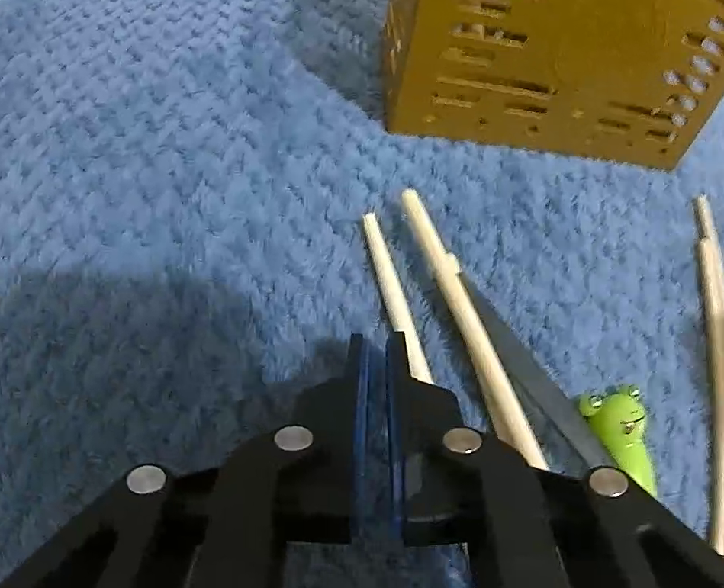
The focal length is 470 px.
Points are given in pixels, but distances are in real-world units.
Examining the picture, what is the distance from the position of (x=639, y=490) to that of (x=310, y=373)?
0.093m

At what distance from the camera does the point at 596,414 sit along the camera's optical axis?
128 millimetres

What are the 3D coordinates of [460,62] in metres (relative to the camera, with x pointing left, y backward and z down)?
(-0.035, -0.152, -0.082)

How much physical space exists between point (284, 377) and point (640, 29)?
0.173 m

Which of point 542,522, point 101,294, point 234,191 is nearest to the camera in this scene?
point 542,522

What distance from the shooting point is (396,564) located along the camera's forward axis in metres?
0.112

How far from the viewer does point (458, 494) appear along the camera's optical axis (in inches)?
2.93

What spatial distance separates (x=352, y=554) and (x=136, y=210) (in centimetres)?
13.2

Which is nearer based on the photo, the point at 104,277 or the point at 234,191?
the point at 104,277

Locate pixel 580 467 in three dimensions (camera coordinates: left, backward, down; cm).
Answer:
(-6.4, -12.4, 5.4)

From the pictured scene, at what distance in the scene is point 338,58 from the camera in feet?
0.671

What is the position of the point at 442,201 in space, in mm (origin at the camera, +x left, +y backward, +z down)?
(-30, -170, -34)

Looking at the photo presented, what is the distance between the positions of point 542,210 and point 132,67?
199 mm

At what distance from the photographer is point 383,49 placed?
208 mm

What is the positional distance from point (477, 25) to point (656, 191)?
4.77 inches

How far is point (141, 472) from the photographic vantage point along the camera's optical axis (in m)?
0.071

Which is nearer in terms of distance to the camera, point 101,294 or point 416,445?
point 416,445

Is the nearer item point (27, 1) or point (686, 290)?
point (686, 290)

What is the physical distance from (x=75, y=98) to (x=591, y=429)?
0.807 ft

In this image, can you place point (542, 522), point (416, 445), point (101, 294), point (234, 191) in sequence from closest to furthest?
point (542, 522), point (416, 445), point (101, 294), point (234, 191)

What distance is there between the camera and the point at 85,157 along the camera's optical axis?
162 mm

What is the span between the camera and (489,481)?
0.231ft

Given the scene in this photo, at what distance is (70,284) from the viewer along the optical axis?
13.7 centimetres
